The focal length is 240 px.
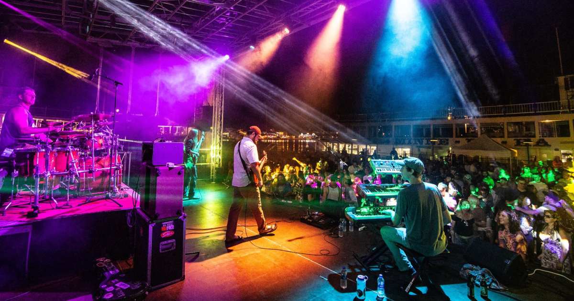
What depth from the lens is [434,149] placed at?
96.0 feet

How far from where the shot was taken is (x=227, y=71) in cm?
1093

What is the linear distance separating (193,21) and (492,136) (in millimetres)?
32325

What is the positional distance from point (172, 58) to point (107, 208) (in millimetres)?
8986

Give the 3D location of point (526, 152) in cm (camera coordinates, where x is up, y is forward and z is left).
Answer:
(-21, 2339, -2384)

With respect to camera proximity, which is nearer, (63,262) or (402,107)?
(63,262)

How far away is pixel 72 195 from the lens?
4348mm

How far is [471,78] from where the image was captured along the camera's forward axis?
29922 mm

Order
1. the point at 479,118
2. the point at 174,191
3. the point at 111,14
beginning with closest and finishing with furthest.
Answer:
the point at 174,191 → the point at 111,14 → the point at 479,118

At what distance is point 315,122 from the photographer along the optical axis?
1913 inches

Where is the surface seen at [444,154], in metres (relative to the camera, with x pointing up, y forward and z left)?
(-0.50, 28.83, -19.25)

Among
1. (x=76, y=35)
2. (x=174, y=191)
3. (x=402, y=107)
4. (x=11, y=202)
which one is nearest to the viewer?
(x=174, y=191)

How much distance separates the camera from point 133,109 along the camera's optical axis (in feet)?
32.9

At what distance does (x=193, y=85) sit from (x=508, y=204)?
11786mm

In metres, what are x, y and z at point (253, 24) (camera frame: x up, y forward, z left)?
(4.75, 8.88, 1.27)

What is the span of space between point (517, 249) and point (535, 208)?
254 cm

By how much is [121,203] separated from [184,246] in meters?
1.80

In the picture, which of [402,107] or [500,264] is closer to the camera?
[500,264]

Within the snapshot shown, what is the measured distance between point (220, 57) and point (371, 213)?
9177mm

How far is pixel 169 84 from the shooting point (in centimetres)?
1070

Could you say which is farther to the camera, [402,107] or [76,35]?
[402,107]

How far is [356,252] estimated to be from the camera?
419 cm

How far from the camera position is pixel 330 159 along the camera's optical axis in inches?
707
